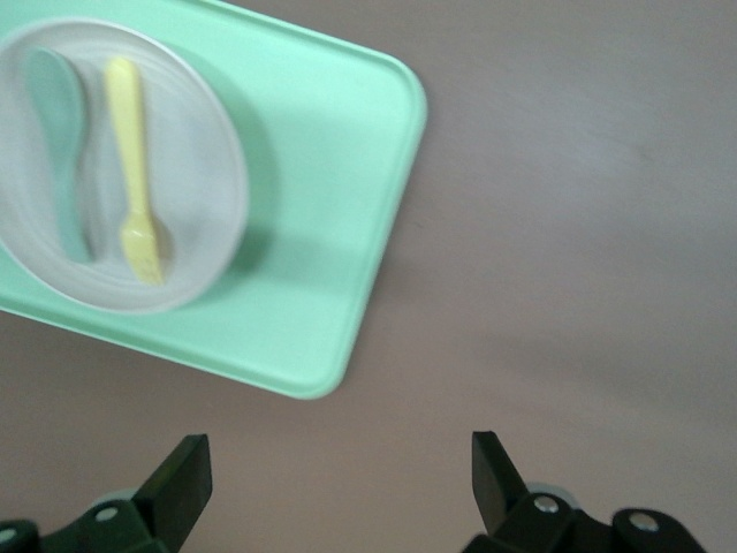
Need depth of the spot at pixel x=666, y=425 from the camera.
[1] 55.5 centimetres
[2] 35.9 centimetres
2
Need depth of the spot at pixel x=240, y=84 from the camera.
[1] 29.9 centimetres
[2] 51.5 centimetres
1
Need depth of the spot at pixel x=479, y=29 from the camera.
[1] 28.0 centimetres
[2] 15.3 centimetres
[3] 51.2 centimetres
[4] 93.9 centimetres
1
Need depth of the spot at pixel x=84, y=262 from the camera.
[1] 34.1 centimetres
[2] 18.4 centimetres
1
Need depth of the spot at pixel x=454, y=30 from the camera.
[1] 28.1 centimetres
[2] 51.4 centimetres
1
